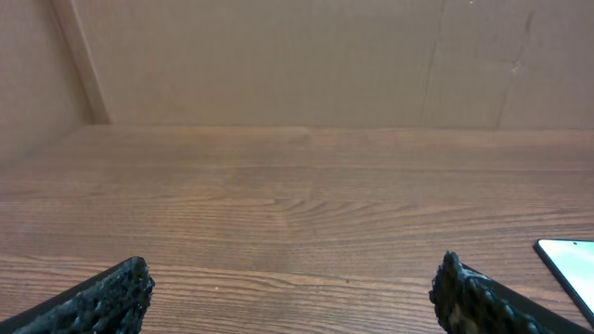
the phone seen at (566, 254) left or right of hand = right
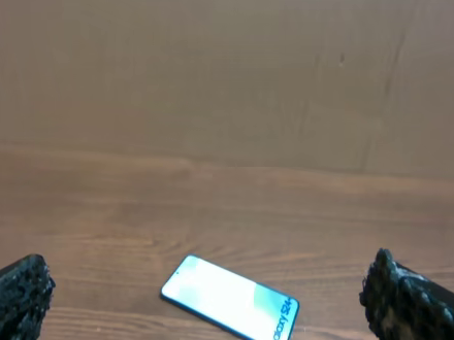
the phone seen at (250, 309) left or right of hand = right
